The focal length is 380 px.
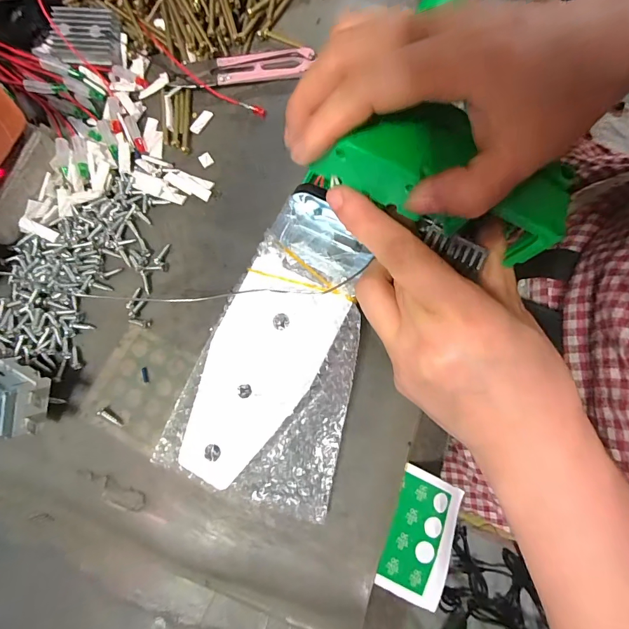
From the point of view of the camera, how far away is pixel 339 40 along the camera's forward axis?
0.506 feet

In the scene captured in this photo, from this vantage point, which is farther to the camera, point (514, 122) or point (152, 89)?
point (152, 89)

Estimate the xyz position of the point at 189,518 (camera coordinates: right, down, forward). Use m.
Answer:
(-0.067, 0.109, 0.203)

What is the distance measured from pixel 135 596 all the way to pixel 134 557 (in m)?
0.018

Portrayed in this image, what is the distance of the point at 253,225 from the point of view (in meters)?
0.244

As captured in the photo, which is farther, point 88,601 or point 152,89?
point 152,89

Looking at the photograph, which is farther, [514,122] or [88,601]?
[88,601]

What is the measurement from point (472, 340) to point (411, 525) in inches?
4.50

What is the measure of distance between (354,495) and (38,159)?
0.903ft

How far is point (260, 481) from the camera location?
0.637ft

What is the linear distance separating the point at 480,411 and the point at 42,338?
0.810 feet

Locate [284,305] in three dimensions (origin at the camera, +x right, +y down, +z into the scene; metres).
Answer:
(-0.016, -0.005, 0.205)

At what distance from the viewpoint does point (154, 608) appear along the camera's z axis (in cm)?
19.2

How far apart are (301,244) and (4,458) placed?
205 mm

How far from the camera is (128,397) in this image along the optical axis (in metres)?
0.222

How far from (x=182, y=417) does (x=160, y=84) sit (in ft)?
0.752

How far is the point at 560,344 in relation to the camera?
0.756ft

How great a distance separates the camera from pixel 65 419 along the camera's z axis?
22.1cm

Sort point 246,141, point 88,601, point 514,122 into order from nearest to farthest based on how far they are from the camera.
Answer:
1. point 514,122
2. point 88,601
3. point 246,141

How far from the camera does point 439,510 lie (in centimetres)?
20.7

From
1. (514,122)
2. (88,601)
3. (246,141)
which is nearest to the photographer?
(514,122)

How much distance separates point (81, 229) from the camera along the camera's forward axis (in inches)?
9.51

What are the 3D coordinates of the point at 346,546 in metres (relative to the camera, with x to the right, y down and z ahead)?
(0.017, 0.120, 0.197)
